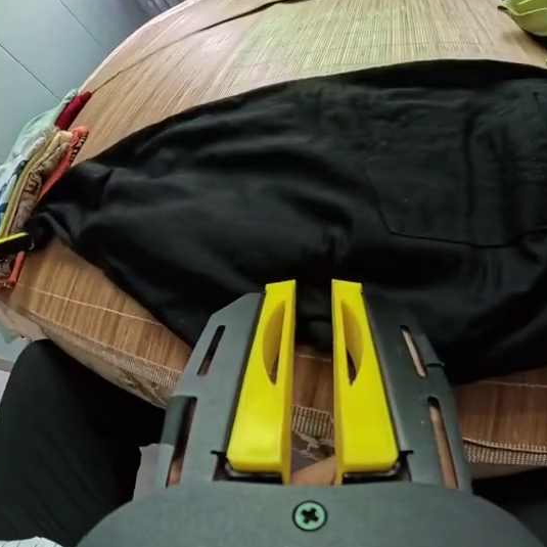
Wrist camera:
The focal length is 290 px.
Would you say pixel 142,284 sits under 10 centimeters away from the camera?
No

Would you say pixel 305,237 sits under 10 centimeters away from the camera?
No

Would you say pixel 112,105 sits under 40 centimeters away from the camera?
No

